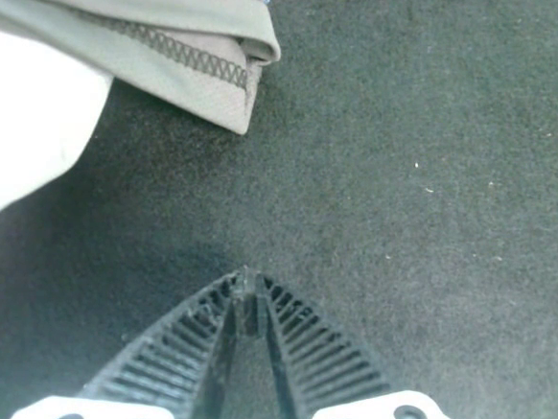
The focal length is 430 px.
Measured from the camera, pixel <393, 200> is 0.140m away.
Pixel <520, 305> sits 0.136m from the camera.
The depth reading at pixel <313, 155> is 0.142m.
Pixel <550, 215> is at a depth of 0.140m.
